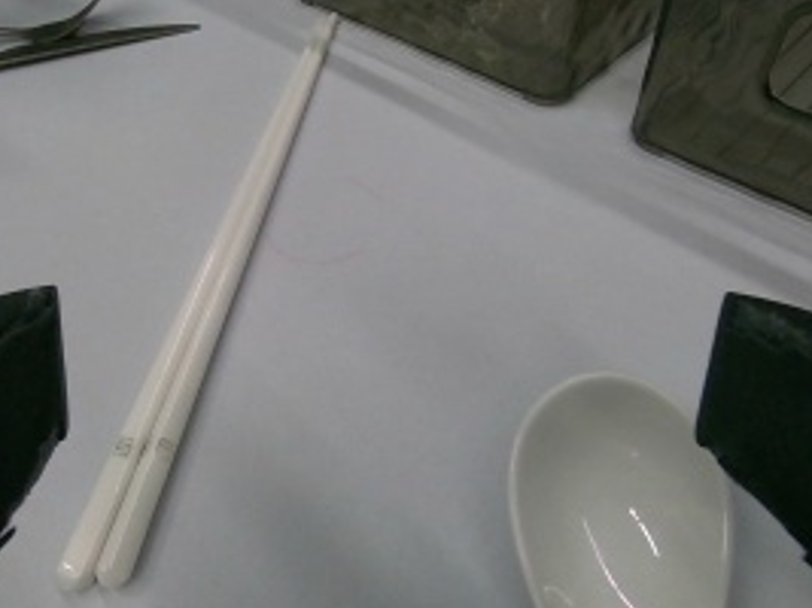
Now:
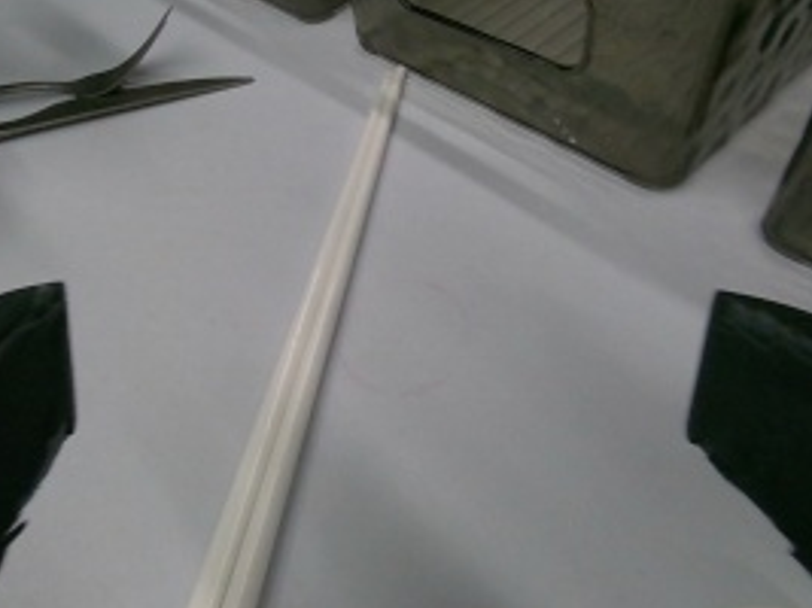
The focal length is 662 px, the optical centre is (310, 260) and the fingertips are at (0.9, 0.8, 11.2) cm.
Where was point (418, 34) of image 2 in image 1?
out of view
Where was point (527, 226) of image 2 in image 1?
[437, 135]
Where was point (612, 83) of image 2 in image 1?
[505, 10]
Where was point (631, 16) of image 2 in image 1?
out of view
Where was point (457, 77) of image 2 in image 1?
[382, 19]
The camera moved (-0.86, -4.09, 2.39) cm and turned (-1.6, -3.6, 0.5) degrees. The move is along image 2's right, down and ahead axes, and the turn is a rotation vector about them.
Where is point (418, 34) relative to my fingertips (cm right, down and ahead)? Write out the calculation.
Same point in image 1: out of view, so can't triangulate
Estimated depth ≈ 25.2 cm
Right of the camera = (x − centre x) × depth ÷ focal length = (418 − 310) × 25.2 ÷ 662 = 4.1 cm
Down from the camera = (y − centre y) × depth ÷ focal length = (34 − 260) × 25.2 ÷ 662 = -8.6 cm
From the fingertips = (right, down, depth) − fingertips = (4.1, -8.6, 25.2) − (0.9, 0.8, 11.2) = (3.2, -9.4, 14.0) cm
Between the fingers? no
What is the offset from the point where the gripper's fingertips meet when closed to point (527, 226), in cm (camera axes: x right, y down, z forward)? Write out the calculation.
Same point in image 1: (437, 135)
Lens distortion: small
With the camera's turn undone = (437, 135) rotated by (1.6, 3.6, -0.5) degrees = (480, 113)
Disparity in y = 113 − 226 = -113 px
Pixels from centre = 113 − 260 = -147 px
Depth = (focal length × move down − pixels from centre × move ahead) ÷ disparity = (662 × (-4.09) − (-147) × 2.39) ÷ (-113) = (-2707.58 − (-351.33)) ÷ (-113) = -2356.25 ÷ (-113) = 20.9 cm
Right of the camera = (x − centre x) × depth ÷ focal length = (527 − 310) × 20.9 ÷ 662 = 6.9 cm
Down from the camera = (y − centre y) × depth ÷ focal length = (226 − 260) × 20.9 ÷ 662 = -1.1 cm
From the fingertips = (right, down, depth) − fingertips = (6.9, -1.1, 20.9) − (0.9, 0.8, 11.2) = (6.0, -1.9, 9.7) cm
Between the fingers? no
